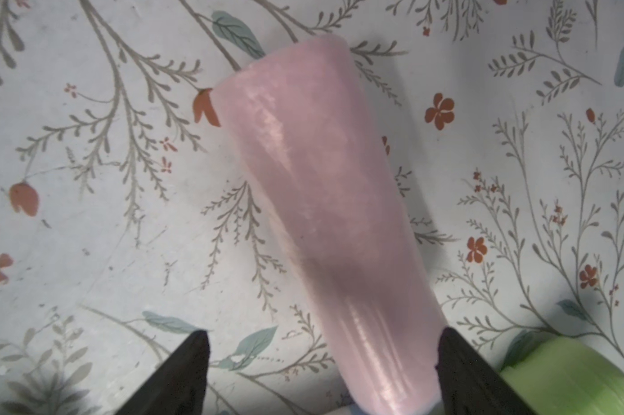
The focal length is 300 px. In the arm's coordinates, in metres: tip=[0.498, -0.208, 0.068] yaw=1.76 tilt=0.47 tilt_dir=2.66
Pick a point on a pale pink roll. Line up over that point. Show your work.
Pale pink roll: at (293, 109)
Where the gripper would land: (291, 280)
Offset right in the image ≈ -0.007 m
Offset up in the image ≈ 0.069 m
Image right, in the arm's axes = (cos(yaw), sin(yaw)) = (cos(1.76), sin(1.76)) = (-0.188, 0.982)
Image up, in the arm's axes = (-sin(yaw), cos(yaw)) = (-0.982, -0.188)
Move = offset right × image right + offset up × image up = -0.007 × (-0.188, 0.982) + 0.069 × (-0.982, -0.188) = (-0.066, -0.020) m
Goal = tip + move = (0.498, -0.208) + (-0.066, -0.020) = (0.432, -0.228) m
Distance to move = √((-0.066)² + (-0.020)²) = 0.069 m
Lined up already (within 0.02 m)? 0.069 ≥ 0.02, so no
